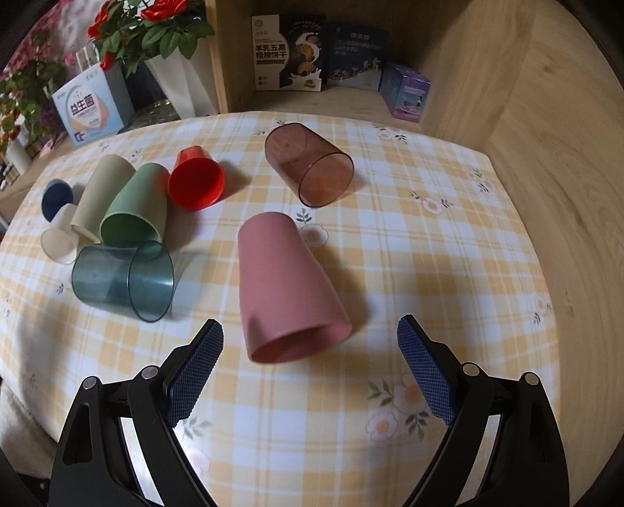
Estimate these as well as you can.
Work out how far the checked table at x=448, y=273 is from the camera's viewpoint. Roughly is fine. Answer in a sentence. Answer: The estimated depth of the checked table at x=448, y=273 from the camera is 9 in.
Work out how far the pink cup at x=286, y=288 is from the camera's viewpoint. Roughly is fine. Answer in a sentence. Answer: The estimated depth of the pink cup at x=286, y=288 from the camera is 6 in.
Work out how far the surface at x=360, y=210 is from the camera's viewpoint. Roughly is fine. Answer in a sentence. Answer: The estimated depth of the surface at x=360, y=210 from the camera is 11 in.
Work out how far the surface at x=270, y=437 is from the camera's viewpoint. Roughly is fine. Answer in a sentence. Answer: The estimated depth of the surface at x=270, y=437 from the camera is 6 in.
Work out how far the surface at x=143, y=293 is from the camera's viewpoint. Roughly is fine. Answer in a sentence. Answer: The estimated depth of the surface at x=143, y=293 from the camera is 7 in.
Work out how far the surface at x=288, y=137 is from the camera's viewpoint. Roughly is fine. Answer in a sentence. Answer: The estimated depth of the surface at x=288, y=137 from the camera is 10 in.
